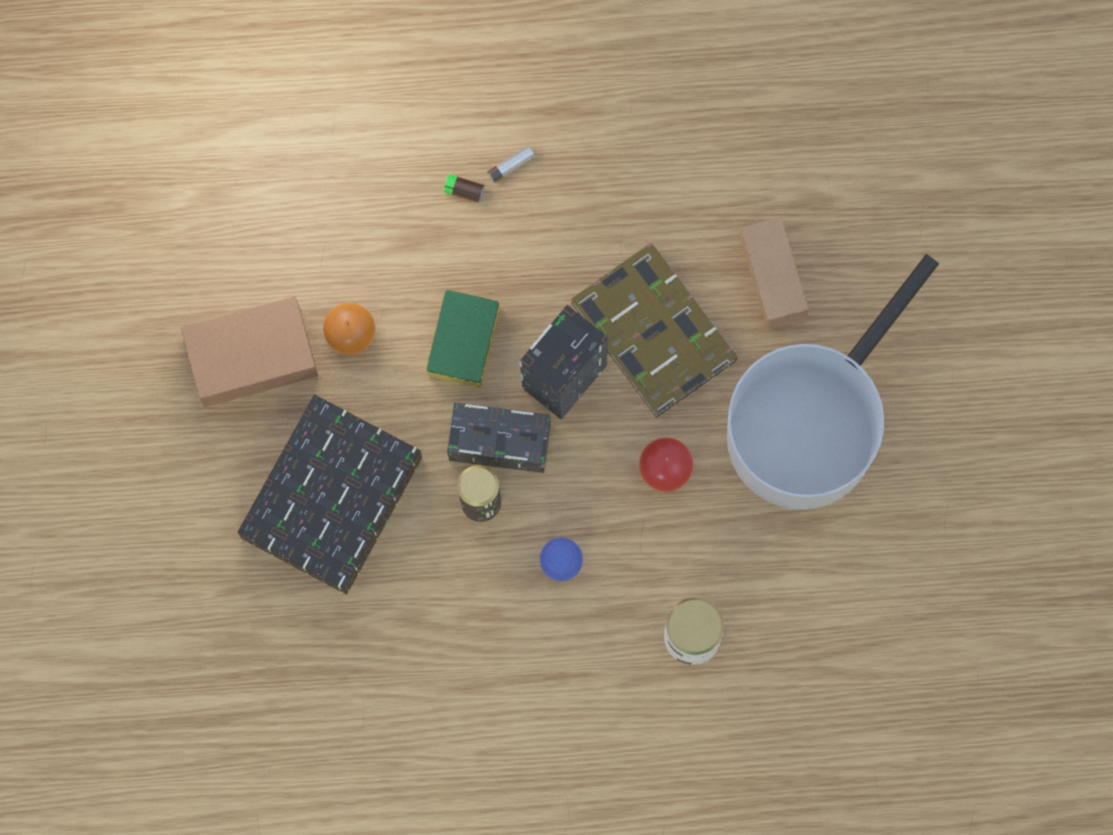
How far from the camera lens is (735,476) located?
4423mm

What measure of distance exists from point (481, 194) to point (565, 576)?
52.9 centimetres

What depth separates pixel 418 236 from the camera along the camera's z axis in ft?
14.726

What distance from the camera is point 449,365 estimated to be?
441.8 centimetres

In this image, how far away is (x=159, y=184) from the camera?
4.505m

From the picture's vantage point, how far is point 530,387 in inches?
172.74

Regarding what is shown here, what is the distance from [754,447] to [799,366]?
0.125 meters

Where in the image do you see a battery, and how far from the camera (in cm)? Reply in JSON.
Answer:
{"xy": [464, 188], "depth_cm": 447.4}

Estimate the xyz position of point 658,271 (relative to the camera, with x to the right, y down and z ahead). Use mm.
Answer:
(134, -193, 4454)

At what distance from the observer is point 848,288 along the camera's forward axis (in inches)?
176.00

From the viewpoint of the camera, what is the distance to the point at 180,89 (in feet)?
14.862

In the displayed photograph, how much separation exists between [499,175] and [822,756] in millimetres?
878

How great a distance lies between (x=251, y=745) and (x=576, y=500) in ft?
1.735

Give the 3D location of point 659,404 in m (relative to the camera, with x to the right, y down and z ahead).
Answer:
(0.136, -0.016, 4.420)

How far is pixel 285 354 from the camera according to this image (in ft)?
14.428
